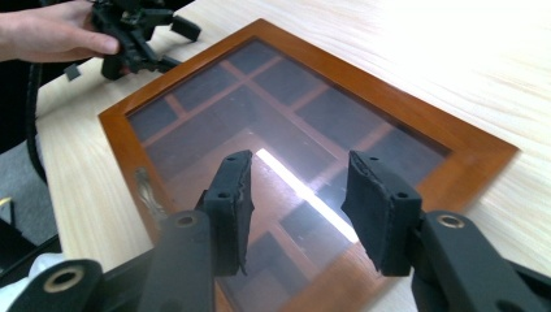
**So how far away from us is the lid near x=285, y=163 in this picture in inches? Answer in JSON.**
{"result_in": 8.3}

**So how far away from us is point x=179, y=118 in this picture in inches? Answer in JSON.**
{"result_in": 9.9}

**So how far away from us is point x=208, y=125 in this picture in inches? Answer in JSON.**
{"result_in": 9.6}

**So how far away from us is point x=317, y=141 in this picture in inches? Answer in JSON.**
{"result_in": 8.4}

**So how far away from us is point x=18, y=121 in this picture in inches? Answer in JSON.**
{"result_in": 48.0}

**So how far away from us is point x=272, y=85 in this picture in inches? Answer in JSON.**
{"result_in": 10.1}

**Find the depth of point x=107, y=148. Report lengths in inches. Answer in JSON.**
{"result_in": 13.0}

**Camera distance of point x=113, y=237 in inches? Answer in JSON.**
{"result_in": 10.1}

